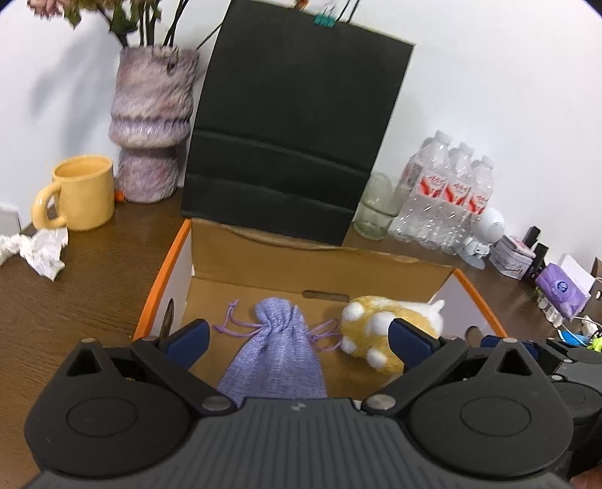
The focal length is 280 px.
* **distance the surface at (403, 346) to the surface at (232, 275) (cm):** 21.5
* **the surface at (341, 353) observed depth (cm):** 26.2
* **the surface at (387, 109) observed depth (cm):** 32.8
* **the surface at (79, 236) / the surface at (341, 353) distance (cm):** 35.4
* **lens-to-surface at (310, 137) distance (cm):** 35.4
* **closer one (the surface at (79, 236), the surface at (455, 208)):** surface at (79, 236)
